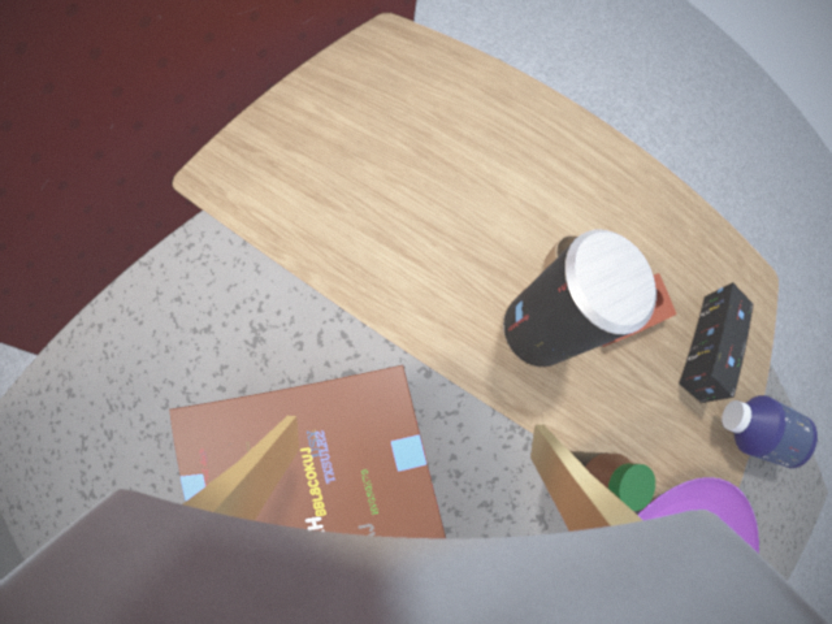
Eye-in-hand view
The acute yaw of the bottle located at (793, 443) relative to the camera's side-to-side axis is 20 deg.
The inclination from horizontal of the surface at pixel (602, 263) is 0 deg.
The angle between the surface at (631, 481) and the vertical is 89 deg.
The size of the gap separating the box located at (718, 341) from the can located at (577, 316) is 5 inches.
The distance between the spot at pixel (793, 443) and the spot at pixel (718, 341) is 6 inches.
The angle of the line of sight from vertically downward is 18 deg.
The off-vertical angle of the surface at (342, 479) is 90 deg.
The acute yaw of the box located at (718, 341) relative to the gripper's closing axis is 57 deg.
